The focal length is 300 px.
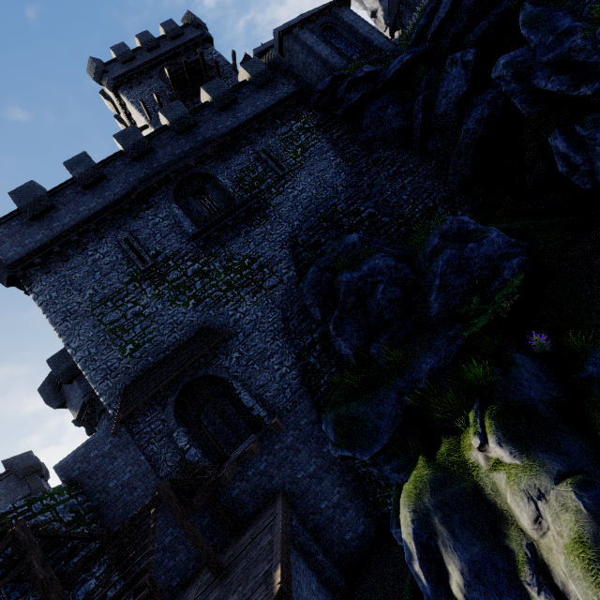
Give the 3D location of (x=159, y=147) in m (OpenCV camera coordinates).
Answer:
(-8.10, -8.80, 17.33)

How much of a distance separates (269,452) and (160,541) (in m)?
5.28

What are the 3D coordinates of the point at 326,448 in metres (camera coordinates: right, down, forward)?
(1.18, 6.58, 13.28)

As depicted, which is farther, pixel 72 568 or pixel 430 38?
pixel 430 38

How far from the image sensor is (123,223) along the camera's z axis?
16.2 metres

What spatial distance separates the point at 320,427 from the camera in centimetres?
1352

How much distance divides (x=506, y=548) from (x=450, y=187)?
16.3m

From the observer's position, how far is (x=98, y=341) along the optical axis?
46.9 feet

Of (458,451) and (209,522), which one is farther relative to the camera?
(209,522)

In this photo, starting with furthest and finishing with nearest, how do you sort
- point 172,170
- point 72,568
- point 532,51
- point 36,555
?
1. point 172,170
2. point 532,51
3. point 72,568
4. point 36,555

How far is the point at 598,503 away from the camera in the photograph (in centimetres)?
514

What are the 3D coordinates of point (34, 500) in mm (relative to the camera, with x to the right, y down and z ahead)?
(-9088, 6844, 10258)

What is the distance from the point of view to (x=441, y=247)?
11.8 meters

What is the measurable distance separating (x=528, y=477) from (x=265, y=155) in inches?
720

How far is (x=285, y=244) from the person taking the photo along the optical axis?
1633cm

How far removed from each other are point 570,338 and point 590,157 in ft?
23.2

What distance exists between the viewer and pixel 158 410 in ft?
44.3

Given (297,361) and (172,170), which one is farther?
(172,170)

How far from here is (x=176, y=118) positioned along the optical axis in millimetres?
17391

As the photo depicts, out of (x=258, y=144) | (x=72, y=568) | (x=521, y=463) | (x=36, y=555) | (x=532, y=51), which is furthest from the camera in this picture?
(x=258, y=144)

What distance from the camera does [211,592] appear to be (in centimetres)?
876

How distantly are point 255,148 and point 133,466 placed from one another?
17576 millimetres

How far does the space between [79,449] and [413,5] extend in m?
37.6
